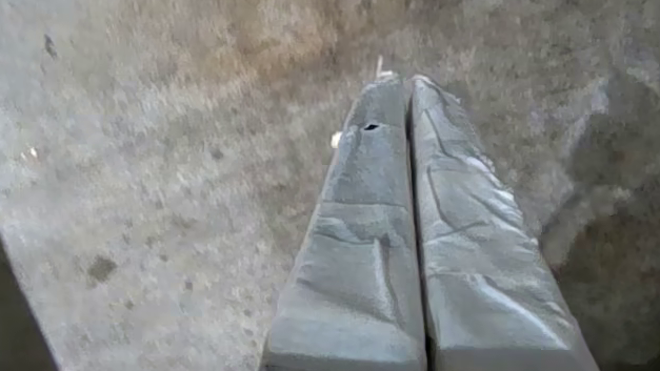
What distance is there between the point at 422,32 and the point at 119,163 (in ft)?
0.888

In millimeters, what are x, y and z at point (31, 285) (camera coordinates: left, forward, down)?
(251, 581, 83)

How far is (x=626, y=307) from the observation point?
56.0 centimetres

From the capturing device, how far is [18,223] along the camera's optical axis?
575mm

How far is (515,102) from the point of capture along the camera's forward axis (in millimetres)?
542

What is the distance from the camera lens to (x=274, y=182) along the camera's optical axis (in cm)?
56.0

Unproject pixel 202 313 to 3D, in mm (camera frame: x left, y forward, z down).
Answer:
(106, 576, 106)

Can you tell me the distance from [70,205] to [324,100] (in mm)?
229

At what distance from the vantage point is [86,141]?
0.563m

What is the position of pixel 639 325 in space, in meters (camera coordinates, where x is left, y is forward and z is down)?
(-0.253, 0.561, 0.114)

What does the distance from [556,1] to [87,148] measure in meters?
0.400

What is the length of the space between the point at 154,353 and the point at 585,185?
1.254 ft

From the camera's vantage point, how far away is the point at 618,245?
553mm

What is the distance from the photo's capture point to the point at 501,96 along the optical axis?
0.542m

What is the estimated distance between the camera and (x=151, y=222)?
0.569 meters

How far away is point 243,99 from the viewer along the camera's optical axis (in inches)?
21.76

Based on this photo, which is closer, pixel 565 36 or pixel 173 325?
pixel 565 36

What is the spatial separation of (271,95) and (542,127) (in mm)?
221

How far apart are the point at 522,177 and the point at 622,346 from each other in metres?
0.163
